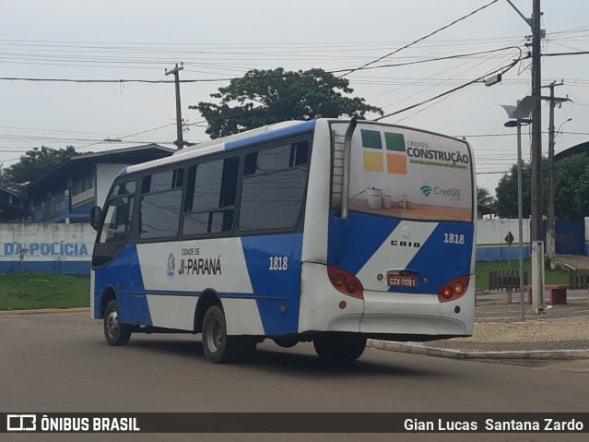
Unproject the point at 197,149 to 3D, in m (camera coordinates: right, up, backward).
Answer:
(-1.59, 1.18, -16.17)

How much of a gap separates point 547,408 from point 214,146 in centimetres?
724

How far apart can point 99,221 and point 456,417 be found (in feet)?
37.5

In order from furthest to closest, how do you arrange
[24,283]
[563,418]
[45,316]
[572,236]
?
[572,236]
[24,283]
[45,316]
[563,418]

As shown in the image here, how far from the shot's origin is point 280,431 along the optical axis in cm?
889

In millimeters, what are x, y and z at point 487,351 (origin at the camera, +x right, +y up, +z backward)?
(3318, -2238, -16936)

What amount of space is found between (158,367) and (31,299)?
2474 cm

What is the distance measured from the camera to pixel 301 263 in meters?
12.7

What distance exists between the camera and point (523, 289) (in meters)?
21.5

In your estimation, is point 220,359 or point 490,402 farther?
point 220,359

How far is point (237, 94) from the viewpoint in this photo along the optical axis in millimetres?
64564

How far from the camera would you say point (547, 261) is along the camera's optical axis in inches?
2195

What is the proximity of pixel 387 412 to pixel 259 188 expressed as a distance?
5009 mm

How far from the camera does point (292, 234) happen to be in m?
13.0

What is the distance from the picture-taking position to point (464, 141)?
14.1 m

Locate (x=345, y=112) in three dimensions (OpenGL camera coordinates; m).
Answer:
(3.30, 7.09, -64.06)

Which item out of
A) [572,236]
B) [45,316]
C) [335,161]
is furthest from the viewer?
[572,236]

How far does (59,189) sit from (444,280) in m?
56.8

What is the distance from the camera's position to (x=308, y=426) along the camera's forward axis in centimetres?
912

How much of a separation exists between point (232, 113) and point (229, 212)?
5055 cm

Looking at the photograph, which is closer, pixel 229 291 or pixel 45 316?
pixel 229 291

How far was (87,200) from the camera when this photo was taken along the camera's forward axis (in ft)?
192
